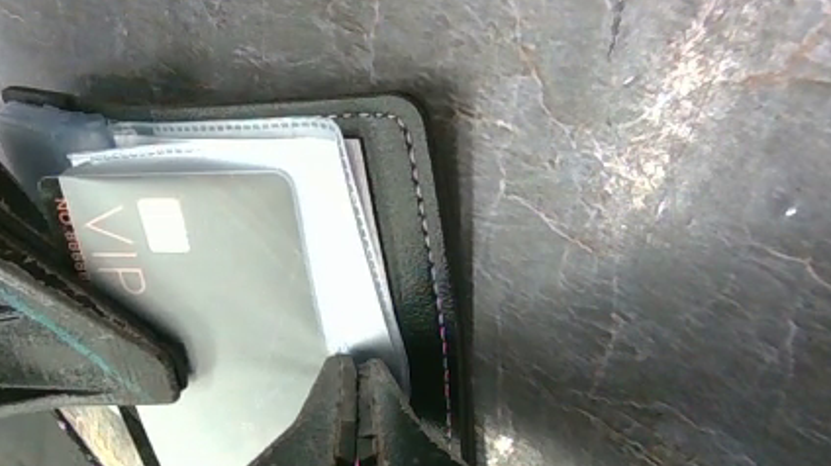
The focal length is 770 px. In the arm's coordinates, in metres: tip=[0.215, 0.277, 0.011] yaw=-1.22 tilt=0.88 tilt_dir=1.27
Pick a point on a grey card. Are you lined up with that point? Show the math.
Grey card: at (200, 251)
Going straight down, the gripper lands at: (380, 361)
Offset right in the picture: about -0.027 m
Offset up in the picture: about 0.022 m
Picture right, in the arm's axes = (cos(yaw), sin(yaw)) = (cos(-1.22), sin(-1.22)) = (0.344, -0.939)
Picture up, in the arm's axes = (-sin(yaw), cos(yaw)) = (0.939, 0.344)
Move = offset right * picture right + offset up * picture up = -0.027 * (0.344, -0.939) + 0.022 * (0.939, 0.344) = (0.011, 0.033) m
New position = tip + move = (0.215, 0.277) + (0.011, 0.033) = (0.226, 0.310) m
Distance to move = sqrt(0.011^2 + 0.033^2) = 0.035 m
Lined up (within 0.02 m)? 0.035 >= 0.02, so no
